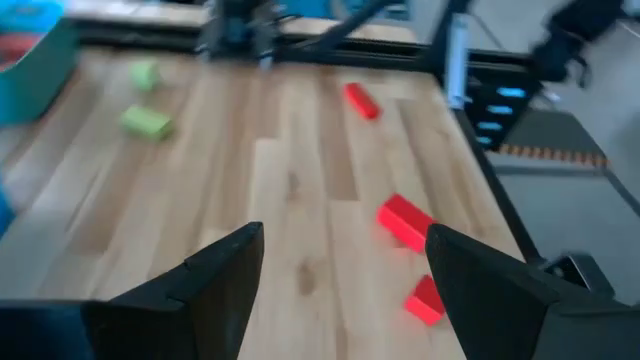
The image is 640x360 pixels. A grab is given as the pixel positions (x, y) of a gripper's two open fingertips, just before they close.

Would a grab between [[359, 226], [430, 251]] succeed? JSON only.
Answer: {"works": false, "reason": "slips"}

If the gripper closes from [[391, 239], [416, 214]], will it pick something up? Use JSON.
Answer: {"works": true}

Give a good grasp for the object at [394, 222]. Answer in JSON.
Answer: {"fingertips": [[381, 243], [420, 207]]}

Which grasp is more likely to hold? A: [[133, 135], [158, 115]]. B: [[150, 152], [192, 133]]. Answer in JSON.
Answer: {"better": "A", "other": "misses"}

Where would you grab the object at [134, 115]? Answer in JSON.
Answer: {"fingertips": [[118, 115], [174, 136]]}

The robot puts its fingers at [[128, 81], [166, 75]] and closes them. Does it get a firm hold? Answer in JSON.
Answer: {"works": true}

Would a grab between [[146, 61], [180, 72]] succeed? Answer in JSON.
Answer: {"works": false, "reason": "misses"}

